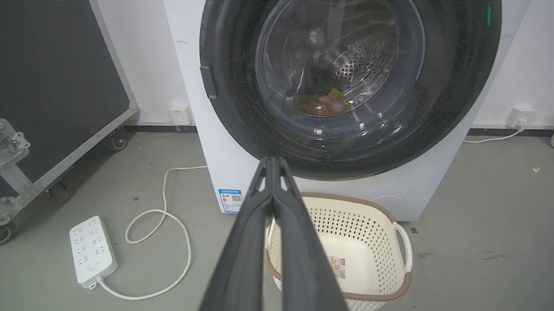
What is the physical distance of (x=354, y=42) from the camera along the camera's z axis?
392 mm

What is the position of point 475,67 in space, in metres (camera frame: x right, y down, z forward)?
(0.322, -0.134, 0.323)

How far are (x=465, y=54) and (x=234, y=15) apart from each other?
0.379m

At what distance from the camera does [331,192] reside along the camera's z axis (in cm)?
58.3

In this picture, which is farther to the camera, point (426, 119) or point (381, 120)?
point (381, 120)

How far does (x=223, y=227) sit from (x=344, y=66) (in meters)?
0.581

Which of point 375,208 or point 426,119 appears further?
point 375,208

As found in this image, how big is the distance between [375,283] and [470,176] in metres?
0.637

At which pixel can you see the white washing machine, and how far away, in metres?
(225,168), 0.573 metres

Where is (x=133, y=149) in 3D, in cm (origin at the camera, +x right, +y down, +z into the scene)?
(-74.4, -0.5, 109.8)

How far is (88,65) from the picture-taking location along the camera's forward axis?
83.7 cm

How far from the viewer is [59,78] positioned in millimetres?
722

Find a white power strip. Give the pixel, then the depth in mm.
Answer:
(91, 251), 610 mm

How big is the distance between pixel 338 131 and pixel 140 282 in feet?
2.143

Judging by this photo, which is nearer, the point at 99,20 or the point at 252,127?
the point at 252,127

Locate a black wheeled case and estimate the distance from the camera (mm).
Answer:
(56, 86), 714 mm

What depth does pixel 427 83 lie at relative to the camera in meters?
0.365

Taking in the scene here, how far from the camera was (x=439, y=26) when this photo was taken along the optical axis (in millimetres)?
316

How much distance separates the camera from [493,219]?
2.115ft

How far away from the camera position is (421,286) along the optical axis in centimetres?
51.5

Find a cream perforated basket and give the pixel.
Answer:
(403, 246)
